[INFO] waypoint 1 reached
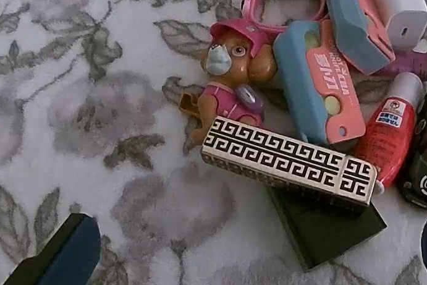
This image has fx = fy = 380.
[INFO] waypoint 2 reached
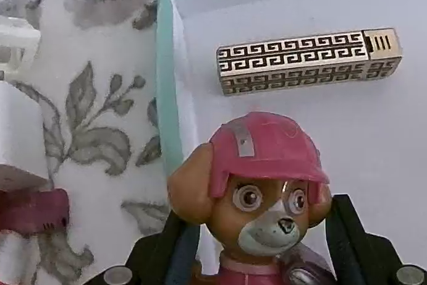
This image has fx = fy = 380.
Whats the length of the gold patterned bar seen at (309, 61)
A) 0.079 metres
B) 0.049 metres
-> A
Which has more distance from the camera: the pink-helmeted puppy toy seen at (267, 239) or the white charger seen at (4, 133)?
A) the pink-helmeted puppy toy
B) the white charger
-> B
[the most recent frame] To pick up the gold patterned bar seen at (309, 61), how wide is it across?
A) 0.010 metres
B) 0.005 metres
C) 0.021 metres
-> C
